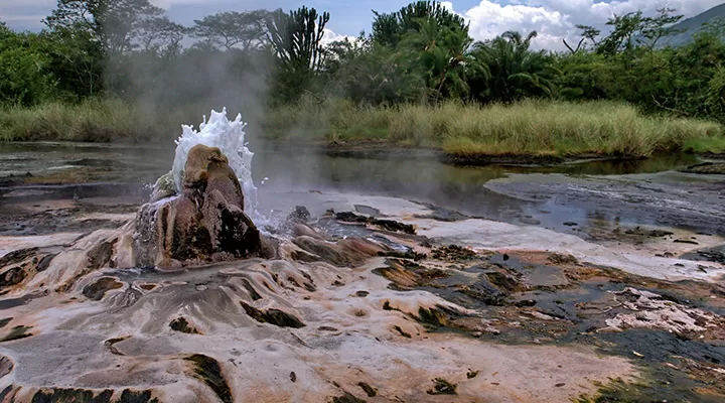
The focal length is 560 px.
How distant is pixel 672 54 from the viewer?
2553 centimetres

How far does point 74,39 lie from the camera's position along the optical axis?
26016 millimetres

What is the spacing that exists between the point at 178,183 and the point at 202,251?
2.89 feet

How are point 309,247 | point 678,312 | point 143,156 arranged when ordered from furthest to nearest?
point 143,156 > point 309,247 > point 678,312

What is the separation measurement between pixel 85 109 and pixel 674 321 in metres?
21.0

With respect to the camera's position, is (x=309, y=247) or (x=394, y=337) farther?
(x=309, y=247)

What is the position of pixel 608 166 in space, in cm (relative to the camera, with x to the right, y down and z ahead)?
(608, -86, 1386)

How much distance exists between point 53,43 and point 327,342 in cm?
3041

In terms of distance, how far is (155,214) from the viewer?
430 cm

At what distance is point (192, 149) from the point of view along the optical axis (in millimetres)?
4492

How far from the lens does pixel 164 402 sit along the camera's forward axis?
7.72 ft

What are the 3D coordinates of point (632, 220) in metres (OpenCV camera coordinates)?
(3.70, 0.26, 7.68)

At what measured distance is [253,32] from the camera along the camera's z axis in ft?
66.1

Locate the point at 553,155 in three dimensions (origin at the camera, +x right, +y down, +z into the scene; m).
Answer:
(5.02, -1.21, 14.76)

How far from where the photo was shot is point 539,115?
16.3m

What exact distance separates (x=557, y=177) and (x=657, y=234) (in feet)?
16.5

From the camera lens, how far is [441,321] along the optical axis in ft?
12.1

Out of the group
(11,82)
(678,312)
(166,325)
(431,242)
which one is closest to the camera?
(166,325)

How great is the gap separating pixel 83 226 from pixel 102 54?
2193 cm

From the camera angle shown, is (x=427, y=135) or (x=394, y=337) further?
(x=427, y=135)

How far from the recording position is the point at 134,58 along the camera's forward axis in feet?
72.1

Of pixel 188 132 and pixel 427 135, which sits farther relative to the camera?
pixel 427 135

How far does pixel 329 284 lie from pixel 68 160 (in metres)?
11.0
